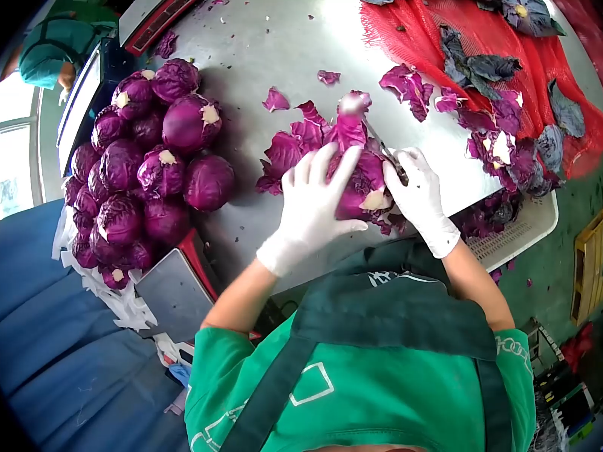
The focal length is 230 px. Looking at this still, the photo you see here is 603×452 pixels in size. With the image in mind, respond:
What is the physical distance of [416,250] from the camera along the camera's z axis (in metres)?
0.39

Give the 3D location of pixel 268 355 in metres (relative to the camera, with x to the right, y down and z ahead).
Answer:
(-0.034, 0.124, 0.198)

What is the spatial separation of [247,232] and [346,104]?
33.7 centimetres

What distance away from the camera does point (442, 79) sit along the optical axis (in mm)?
302

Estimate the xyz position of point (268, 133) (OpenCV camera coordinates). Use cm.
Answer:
(-6.7, -18.5, 43.6)

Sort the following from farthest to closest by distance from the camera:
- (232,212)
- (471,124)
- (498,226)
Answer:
(498,226), (232,212), (471,124)

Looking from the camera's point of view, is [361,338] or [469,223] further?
[469,223]

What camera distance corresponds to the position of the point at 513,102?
26.2cm

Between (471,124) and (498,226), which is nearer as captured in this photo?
(471,124)

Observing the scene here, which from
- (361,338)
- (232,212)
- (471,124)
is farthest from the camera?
(232,212)

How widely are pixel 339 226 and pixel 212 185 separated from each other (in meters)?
0.24

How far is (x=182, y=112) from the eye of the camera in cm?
35.1

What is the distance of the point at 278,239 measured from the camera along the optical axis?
0.30 m

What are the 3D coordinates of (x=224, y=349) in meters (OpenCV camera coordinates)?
(-0.099, 0.152, 0.247)

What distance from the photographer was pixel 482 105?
296 millimetres

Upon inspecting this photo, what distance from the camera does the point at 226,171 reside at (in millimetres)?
424

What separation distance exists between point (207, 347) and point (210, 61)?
1.855 feet

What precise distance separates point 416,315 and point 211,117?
45.2cm

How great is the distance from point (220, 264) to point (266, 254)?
0.30 meters

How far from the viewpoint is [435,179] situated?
277 mm

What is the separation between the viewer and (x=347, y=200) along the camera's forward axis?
12.94 inches

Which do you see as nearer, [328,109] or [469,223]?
[328,109]

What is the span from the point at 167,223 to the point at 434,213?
0.49 m
